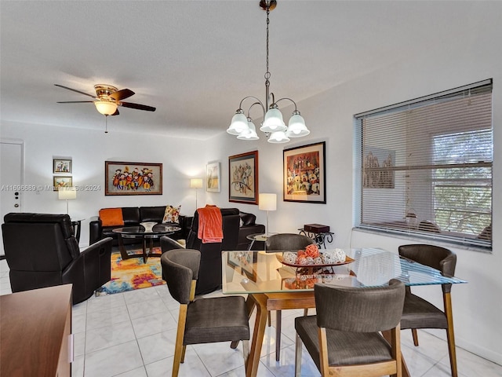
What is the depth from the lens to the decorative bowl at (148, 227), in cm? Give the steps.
Opposite edges: (140, 223), (157, 223)
Real span across the line of sight ≈ 29.6 cm
Span in pixels = 157 − 140 = 17 px
Focal length ≈ 270 px
Depth = focal length × real span / span in pixels = 270 × 29.6 / 17 = 470.1 cm
